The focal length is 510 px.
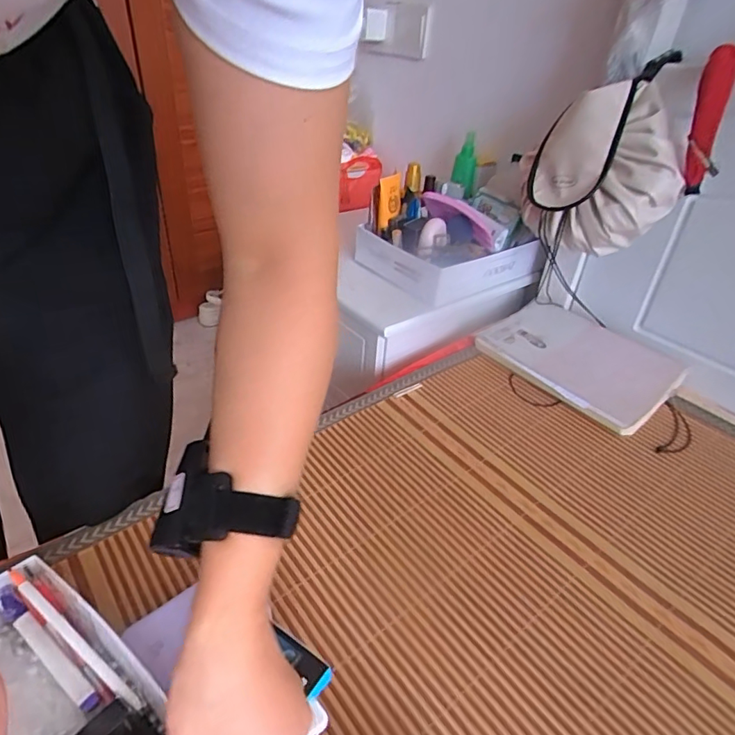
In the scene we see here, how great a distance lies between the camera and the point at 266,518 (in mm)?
273

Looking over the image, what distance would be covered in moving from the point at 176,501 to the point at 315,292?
0.158 metres

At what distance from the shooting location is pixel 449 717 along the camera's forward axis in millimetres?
482

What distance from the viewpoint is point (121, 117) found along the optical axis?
0.385 m

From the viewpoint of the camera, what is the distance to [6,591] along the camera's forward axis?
402 millimetres

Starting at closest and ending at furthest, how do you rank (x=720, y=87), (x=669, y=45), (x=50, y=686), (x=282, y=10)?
(x=282, y=10), (x=50, y=686), (x=720, y=87), (x=669, y=45)

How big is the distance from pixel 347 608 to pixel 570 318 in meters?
0.655

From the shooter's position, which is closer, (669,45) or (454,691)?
(454,691)

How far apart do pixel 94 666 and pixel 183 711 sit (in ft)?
0.553

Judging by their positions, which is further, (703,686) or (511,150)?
(511,150)

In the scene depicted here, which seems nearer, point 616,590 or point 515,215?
point 616,590

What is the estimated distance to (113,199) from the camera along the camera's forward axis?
1.271 feet

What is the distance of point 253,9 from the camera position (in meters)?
0.200

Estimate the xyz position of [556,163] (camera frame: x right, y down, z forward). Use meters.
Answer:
(0.276, -0.297, 0.746)

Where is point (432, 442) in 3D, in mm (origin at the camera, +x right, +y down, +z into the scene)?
(82, 96, 650)

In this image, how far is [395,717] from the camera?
0.480 m

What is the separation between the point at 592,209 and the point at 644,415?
303mm

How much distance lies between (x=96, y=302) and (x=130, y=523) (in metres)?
0.240

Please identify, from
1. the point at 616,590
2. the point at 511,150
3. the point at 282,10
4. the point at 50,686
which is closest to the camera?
the point at 282,10

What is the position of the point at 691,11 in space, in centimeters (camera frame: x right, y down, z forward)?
(46.1, -50.6, 72.8)

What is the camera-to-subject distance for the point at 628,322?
874 mm

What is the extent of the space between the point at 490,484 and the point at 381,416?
0.174 meters

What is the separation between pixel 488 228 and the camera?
34.43 inches
